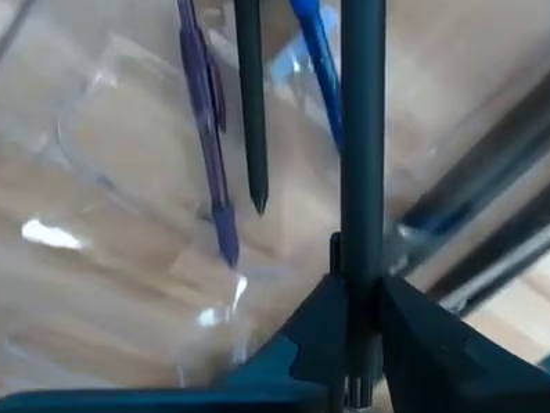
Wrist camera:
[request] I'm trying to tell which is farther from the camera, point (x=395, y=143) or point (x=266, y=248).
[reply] Point (x=266, y=248) lies farther out.
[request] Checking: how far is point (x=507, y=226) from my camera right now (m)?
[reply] It's 0.256 m away.
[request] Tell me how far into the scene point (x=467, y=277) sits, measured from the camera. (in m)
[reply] Looks like 0.270 m.
